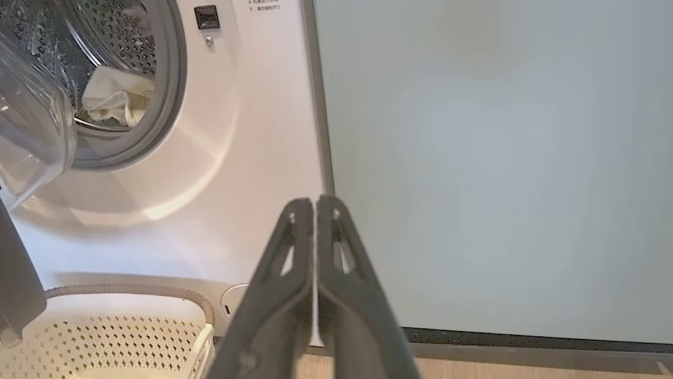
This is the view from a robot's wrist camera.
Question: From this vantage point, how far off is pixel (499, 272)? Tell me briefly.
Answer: I'd say 55cm.

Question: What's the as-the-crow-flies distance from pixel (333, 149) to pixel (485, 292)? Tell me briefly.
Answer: Looks like 25cm.

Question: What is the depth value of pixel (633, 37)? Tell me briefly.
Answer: 38cm, roughly.

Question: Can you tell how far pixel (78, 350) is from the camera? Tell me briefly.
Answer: 68cm from the camera.

